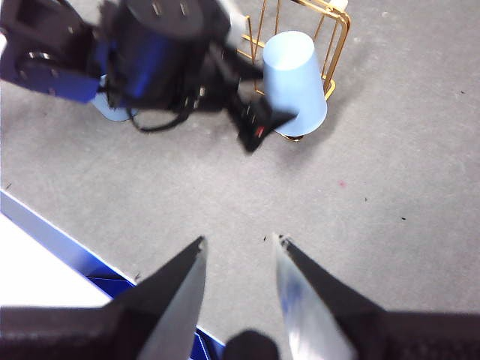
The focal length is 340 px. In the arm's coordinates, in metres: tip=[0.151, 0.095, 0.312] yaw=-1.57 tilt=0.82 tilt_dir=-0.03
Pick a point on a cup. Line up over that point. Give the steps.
Cup: pixel (296, 79)
Going straight down, the gripper lands at: (232, 316)
Error right in the picture ≈ 0.059 m
Error up in the picture ≈ 0.230 m
Picture right, in the arm's axes = (cos(yaw), sin(yaw)) = (cos(-1.57), sin(-1.57)) = (0.001, -1.000)
Picture up, in the arm's axes = (-sin(yaw), cos(yaw)) = (1.000, 0.001)
Move = error right × picture right + error up × picture up = 0.059 × (0.001, -1.000) + 0.230 × (1.000, 0.001) = (0.230, -0.059) m
New position = tip + move = (0.151, 0.095) + (0.230, -0.059) = (0.381, 0.036) m
Distance to move = √(0.230² + (-0.059)²) = 0.237 m
Already lined up (within 0.02 m)? 0.237 ≥ 0.02, so no
